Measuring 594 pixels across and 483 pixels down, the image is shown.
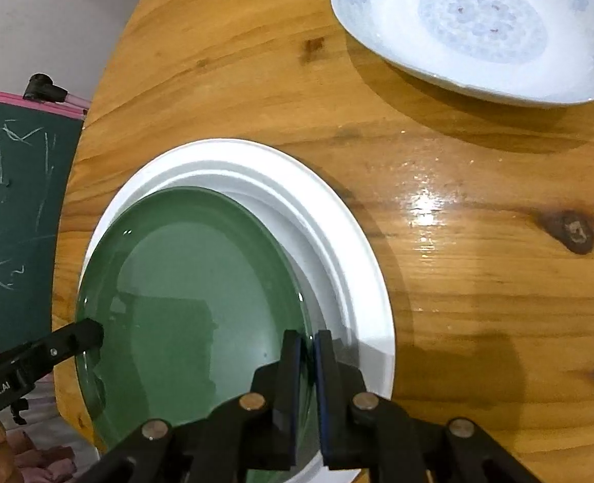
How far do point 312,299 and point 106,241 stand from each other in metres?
0.14

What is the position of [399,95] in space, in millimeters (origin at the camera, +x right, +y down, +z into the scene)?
(54, -78, 149)

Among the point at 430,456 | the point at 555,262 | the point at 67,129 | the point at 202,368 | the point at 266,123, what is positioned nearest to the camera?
the point at 430,456

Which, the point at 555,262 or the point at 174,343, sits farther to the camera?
the point at 174,343

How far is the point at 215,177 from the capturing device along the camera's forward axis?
0.539 feet

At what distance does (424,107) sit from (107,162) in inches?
10.39

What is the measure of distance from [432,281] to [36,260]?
0.63m

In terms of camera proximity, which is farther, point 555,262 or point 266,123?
point 266,123

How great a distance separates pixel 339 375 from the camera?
91 mm

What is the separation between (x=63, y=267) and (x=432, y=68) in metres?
0.35

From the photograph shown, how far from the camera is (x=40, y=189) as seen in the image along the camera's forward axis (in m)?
0.45

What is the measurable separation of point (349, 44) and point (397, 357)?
0.18m

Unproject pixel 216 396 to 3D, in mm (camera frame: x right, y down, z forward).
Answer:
(-41, 78, 143)

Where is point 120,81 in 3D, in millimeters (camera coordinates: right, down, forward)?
(-195, -179, 276)

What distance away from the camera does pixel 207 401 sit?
5.68 inches

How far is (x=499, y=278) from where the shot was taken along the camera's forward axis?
116 millimetres

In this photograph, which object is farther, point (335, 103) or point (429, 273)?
point (335, 103)

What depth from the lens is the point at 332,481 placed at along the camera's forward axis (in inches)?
4.33

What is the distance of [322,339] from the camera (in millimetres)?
111

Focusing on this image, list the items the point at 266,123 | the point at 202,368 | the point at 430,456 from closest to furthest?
the point at 430,456 < the point at 202,368 < the point at 266,123

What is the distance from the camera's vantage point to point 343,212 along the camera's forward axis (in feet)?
0.43

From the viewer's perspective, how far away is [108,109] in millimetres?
274

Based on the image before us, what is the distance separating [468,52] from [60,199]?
65.2 cm
